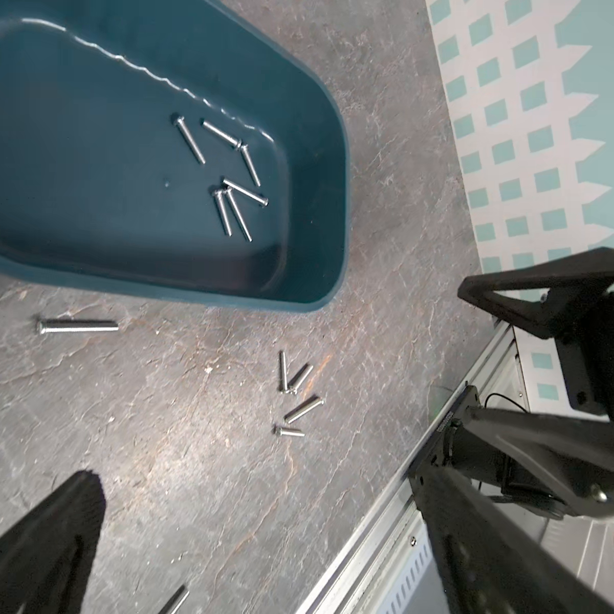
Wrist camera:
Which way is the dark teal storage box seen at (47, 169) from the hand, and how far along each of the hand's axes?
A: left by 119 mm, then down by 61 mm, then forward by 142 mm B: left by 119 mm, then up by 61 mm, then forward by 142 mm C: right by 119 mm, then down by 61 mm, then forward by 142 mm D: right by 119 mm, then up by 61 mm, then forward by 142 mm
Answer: B
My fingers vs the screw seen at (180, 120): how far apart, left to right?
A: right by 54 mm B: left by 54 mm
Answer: B
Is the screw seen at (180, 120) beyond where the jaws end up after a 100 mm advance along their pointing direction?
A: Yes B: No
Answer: A
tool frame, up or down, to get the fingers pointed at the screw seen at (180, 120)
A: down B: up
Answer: B
